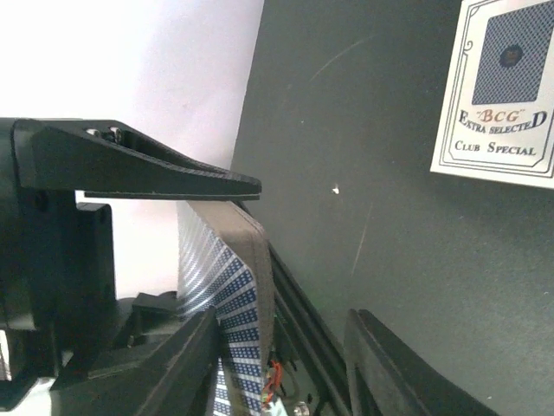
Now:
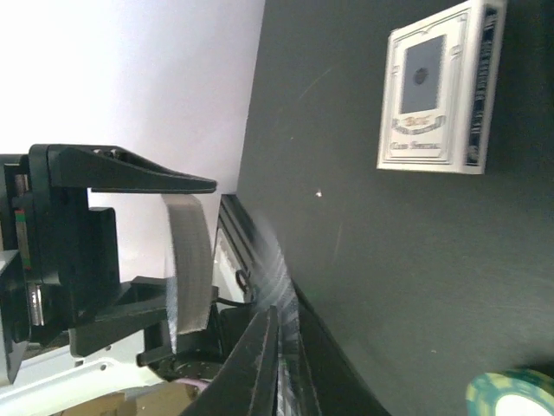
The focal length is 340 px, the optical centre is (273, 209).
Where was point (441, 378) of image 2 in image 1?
out of view
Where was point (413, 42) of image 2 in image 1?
[499, 10]
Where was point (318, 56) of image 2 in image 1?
[343, 26]
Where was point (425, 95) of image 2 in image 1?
[516, 83]
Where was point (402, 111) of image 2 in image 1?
[475, 101]
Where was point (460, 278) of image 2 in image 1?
[539, 319]
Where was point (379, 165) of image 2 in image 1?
[434, 168]
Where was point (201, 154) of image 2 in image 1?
[190, 132]
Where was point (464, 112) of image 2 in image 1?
out of view
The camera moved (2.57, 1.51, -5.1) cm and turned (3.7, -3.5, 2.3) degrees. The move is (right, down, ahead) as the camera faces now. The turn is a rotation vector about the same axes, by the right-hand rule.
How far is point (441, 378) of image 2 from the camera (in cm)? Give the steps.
In image 1: out of view, so can't triangulate
Depth by eye ~ 20.6 cm
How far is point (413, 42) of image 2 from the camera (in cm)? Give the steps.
In image 1: (499, 10)
Lens distortion: small
Without the rotation = (499, 10) rotated by (-3.7, 3.5, -2.3) degrees = (513, 22)
Parallax in x = 513 - 413 = 100 px
Pixels from centre = 513 - 273 = 240 px
Depth = (focal length * move right - pixels from centre * move ahead) / parallax = (340 * 2.57 - 240 * (-5.1)) / 100 = (873.8 - (-1224)) / 100 = 2097.8 / 100 = 21.0 cm
